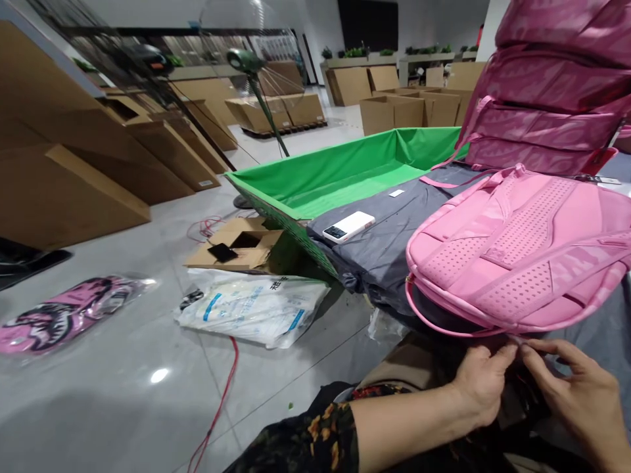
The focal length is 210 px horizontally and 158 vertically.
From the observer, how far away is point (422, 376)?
0.32 m

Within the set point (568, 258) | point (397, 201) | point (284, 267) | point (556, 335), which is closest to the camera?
point (568, 258)

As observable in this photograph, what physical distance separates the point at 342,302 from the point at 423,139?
198.3 cm

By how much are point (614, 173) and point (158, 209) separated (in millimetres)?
3511

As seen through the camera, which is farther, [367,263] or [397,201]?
[397,201]

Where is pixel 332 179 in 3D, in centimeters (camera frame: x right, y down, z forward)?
(17.4, -75.4, 212.8)

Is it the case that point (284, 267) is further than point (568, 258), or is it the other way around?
point (284, 267)

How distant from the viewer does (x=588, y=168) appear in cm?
46.0

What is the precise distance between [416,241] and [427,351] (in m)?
0.28

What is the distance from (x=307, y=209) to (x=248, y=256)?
0.76 m

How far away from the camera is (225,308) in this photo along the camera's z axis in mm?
1196

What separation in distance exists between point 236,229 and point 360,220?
3.190 feet

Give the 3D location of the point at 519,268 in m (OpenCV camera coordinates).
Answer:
(0.286, 0.062, 0.222)

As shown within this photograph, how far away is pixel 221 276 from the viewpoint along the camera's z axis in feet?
4.13

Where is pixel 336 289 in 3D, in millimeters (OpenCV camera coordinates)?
(119, 402, 1198)

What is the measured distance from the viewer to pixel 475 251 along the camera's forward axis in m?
0.27

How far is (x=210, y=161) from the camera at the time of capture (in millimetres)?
2839

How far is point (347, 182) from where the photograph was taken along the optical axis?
85.08 inches

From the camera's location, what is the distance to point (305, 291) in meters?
1.10

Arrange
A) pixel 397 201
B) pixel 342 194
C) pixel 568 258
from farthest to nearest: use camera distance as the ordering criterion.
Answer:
pixel 342 194 → pixel 397 201 → pixel 568 258

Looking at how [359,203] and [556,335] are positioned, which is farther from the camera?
[359,203]

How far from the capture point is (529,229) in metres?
0.29

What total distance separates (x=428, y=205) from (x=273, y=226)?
94.7cm
